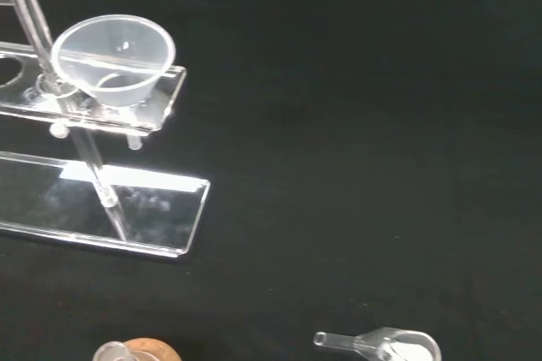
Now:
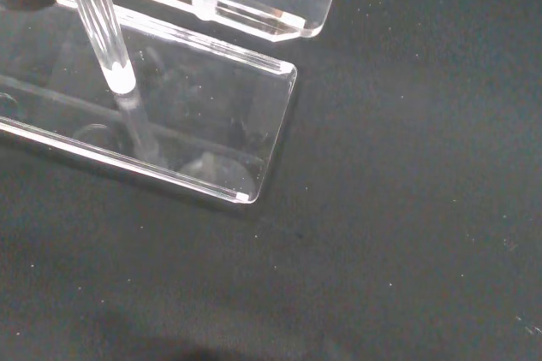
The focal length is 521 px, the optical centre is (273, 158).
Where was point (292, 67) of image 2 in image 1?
[207, 181]
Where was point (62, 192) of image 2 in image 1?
[75, 263]
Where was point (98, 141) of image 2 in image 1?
[96, 234]
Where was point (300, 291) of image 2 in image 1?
[215, 298]
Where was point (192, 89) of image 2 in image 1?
[149, 200]
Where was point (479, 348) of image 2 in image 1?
[326, 317]
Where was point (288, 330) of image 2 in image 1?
[208, 320]
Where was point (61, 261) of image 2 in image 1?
[75, 299]
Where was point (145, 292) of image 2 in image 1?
[123, 310]
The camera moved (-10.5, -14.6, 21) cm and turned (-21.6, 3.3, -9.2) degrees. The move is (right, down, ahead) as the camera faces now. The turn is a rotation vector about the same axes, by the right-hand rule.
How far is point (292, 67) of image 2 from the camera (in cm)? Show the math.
Same point in image 1: (207, 181)
Lens distortion: small
With the camera's turn undone = (207, 181) rotated by (21.6, -3.3, 9.2) degrees = (185, -37)
Shift in x = 185 - 292 = -107 px
Pixels from centre = 185 - 273 = -88 px
Depth = (focal length · move right - pixels from centre · move ahead) / shift = (521 · (-10.5) - (-88) · 21) / (-107) = (-5470.5 - (-1848)) / (-107) = -3622.5 / (-107) = 33.9 cm
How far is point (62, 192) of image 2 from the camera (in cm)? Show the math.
Same point in image 1: (75, 263)
Lens distortion: small
With the camera's turn undone = (75, 263) rotated by (21.6, -3.3, 9.2) degrees = (39, 28)
Shift in y = 28 - 192 = -164 px
Pixels from centre = 28 - 158 = -130 px
Depth = (focal length · move down - pixels from centre · move ahead) / shift = (521 · (-14.6) - (-130) · 21) / (-164) = (-7606.6 - (-2730)) / (-164) = -4876.6 / (-164) = 29.7 cm
